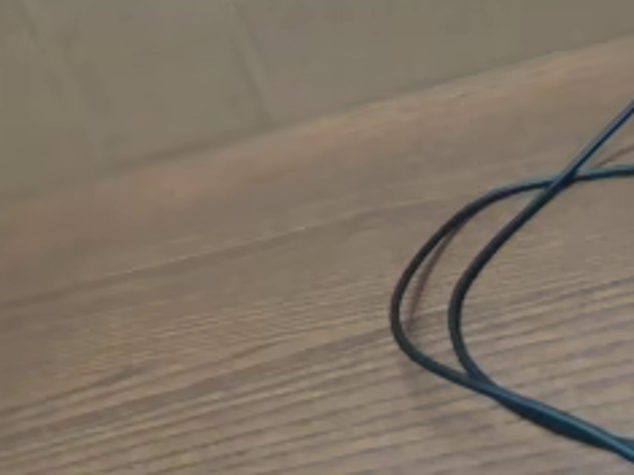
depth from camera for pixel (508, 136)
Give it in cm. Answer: The camera is 52.6 cm from pixel (508, 136).
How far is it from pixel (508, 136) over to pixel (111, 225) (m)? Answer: Straight line: 0.273 m.
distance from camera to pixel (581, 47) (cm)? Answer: Approximately 59.3 cm.
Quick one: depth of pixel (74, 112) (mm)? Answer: Its depth is about 668 mm.
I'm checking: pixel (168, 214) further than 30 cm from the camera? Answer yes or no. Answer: yes
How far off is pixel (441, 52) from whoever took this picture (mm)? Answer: It's roughly 608 mm from the lens.
